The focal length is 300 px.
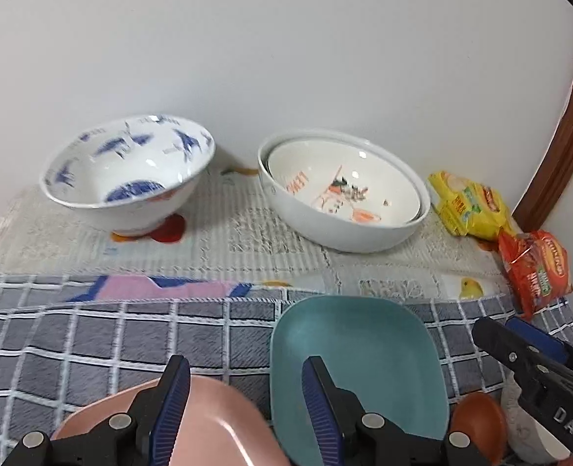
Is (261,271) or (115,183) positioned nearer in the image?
(261,271)

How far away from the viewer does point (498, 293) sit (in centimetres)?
32.0

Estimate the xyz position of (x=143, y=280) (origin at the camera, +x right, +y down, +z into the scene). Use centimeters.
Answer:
(-12.3, 3.9, 23.9)

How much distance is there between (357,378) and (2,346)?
12.24 inches

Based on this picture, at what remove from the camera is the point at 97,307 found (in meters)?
0.204

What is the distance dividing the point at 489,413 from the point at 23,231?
530 mm

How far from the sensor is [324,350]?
0.752 feet

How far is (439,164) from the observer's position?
0.467 metres

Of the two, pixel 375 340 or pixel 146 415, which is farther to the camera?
pixel 375 340

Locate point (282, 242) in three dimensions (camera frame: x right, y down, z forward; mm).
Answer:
(-5, 10, 318)

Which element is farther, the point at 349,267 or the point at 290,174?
the point at 290,174

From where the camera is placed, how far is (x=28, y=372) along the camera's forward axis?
14.7 centimetres

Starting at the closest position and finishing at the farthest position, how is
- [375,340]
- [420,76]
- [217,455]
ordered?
[217,455] < [375,340] < [420,76]

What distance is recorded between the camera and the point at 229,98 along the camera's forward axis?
351mm

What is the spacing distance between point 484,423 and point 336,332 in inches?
6.49

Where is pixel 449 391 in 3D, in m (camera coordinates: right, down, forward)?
(0.156, 0.134, 0.220)

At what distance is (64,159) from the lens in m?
0.262

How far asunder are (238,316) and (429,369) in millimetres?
166

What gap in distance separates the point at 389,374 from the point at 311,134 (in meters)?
0.300

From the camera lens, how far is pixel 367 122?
403mm

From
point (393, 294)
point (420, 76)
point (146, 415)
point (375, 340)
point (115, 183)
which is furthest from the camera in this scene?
point (420, 76)

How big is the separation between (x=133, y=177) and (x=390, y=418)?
1.215 ft

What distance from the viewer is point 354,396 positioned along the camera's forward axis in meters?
0.083
